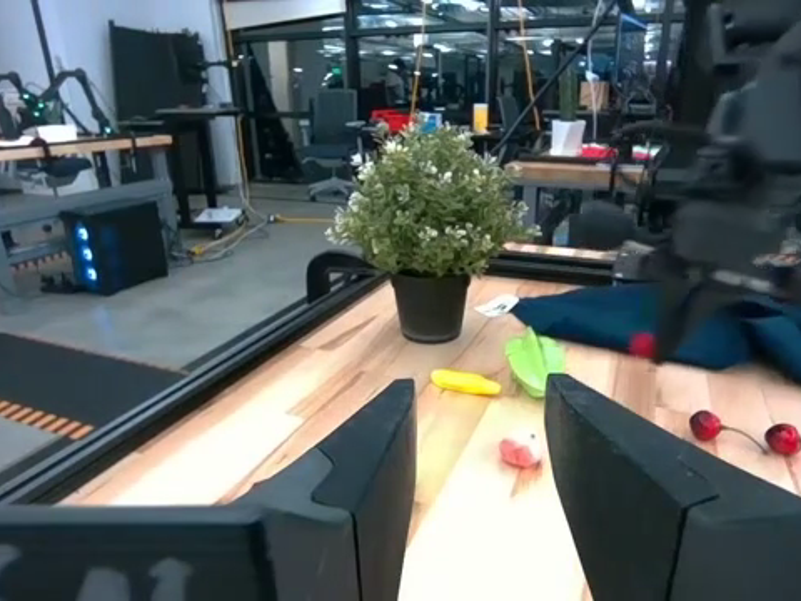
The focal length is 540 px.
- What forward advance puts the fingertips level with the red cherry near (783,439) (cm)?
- About 23.3 centimeters.
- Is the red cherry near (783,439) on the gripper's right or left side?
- Right.
